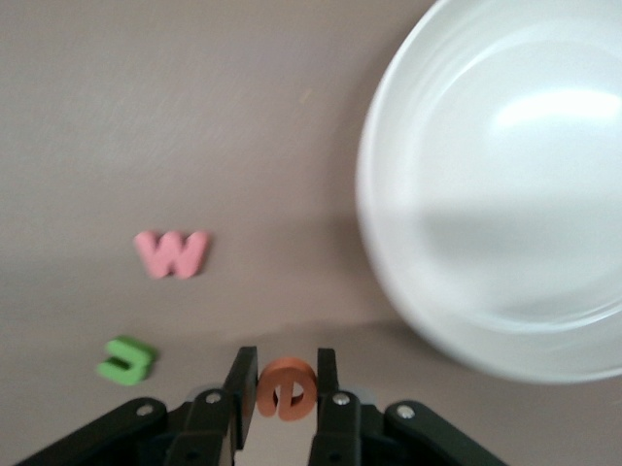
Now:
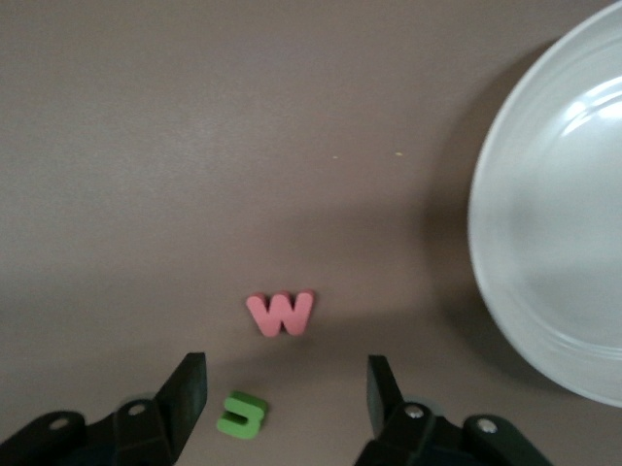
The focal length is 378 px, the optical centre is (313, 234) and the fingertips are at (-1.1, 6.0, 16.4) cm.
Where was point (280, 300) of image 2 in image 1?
[171, 239]
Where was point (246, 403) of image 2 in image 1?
[131, 347]
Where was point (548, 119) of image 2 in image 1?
[450, 77]
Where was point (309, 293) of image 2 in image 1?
[202, 235]
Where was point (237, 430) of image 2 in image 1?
[117, 375]
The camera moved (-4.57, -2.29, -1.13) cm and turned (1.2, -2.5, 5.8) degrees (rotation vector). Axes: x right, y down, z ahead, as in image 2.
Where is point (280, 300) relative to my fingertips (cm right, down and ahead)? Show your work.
In image 1: (171, 239)
Lens distortion: small
Without the rotation = (171, 239) rotated by (-1.2, 2.5, -5.8) degrees = (191, 260)
Parallax in x = 191 - 280 = -89 px
Pixels from centre = 191 - 313 = -122 px
Depth = (focal length * move right - pixels from centre * move ahead) / parallax = (378 * (-4.57) - (-122) * (-1.13)) / (-89) = (-1727.46 - 137.86) / (-89) = -1865.32 / (-89) = 21.0 cm
Right of the camera = (x - centre x) * depth / focal length = (280 - 313) * 21.0 / 378 = -1.8 cm
Down from the camera = (y - centre y) * depth / focal length = (300 - 234) * 21.0 / 378 = 3.7 cm
Offset = (right, down, depth) - fingertips = (-1.8, 3.7, 21.0) - (-1.1, 6.0, 16.4) = (-0.7, -2.3, 4.6) cm
Would the fingertips close on that exact spot? no
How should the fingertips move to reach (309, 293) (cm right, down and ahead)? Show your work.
In image 1: (202, 235)
Lens distortion: small
Without the rotation = (202, 235) rotated by (-1.2, 2.5, -5.8) degrees = (221, 253)
Parallax in x = 221 - 309 = -88 px
Pixels from centre = 221 - 313 = -92 px
Depth = (focal length * move right - pixels from centre * move ahead) / parallax = (378 * (-4.57) - (-92) * (-1.13)) / (-88) = (-1727.46 - 103.96) / (-88) = -1831.42 / (-88) = 20.8 cm
Right of the camera = (x - centre x) * depth / focal length = (309 - 313) * 20.8 / 378 = -0.2 cm
Down from the camera = (y - centre y) * depth / focal length = (293 - 234) * 20.8 / 378 = 3.2 cm
Offset = (right, down, depth) - fingertips = (-0.2, 3.2, 20.8) - (-1.1, 6.0, 16.4) = (0.9, -2.8, 4.4) cm
Would the fingertips close on that exact spot? no
